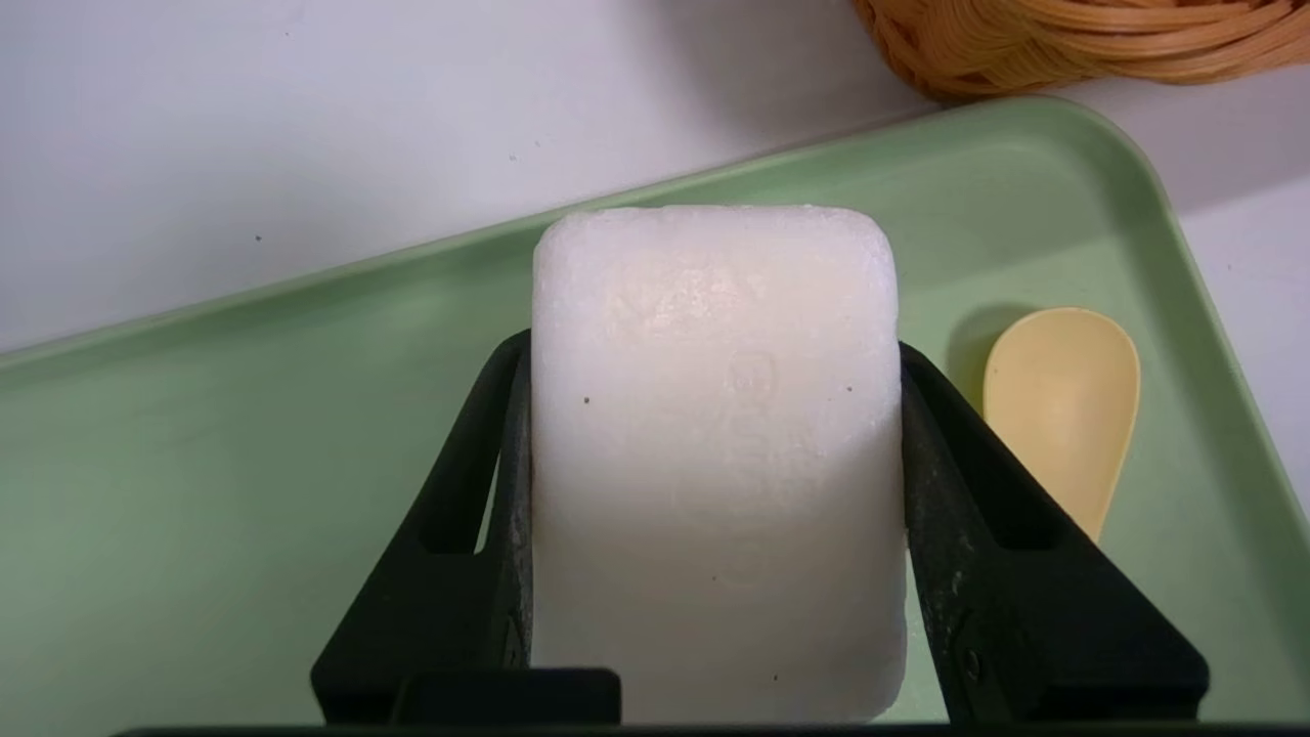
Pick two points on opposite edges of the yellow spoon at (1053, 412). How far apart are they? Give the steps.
Real span ≈ 4.0 cm
Edges: (983, 390), (1130, 437)
Span in pixels = √((1130 - 983)² + (437 - 390)²) = 154 px
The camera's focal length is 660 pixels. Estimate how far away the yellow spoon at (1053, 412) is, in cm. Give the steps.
Distance from the camera = focal length · real span / span in pixels = 660 · 4.0 / 154 = 17.1 cm
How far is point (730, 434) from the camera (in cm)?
10.9
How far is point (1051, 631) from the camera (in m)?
0.073
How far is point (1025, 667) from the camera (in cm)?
7.2
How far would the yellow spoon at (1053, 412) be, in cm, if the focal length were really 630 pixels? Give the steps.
Distance from the camera = focal length · real span / span in pixels = 630 · 4.0 / 154 = 16.4 cm
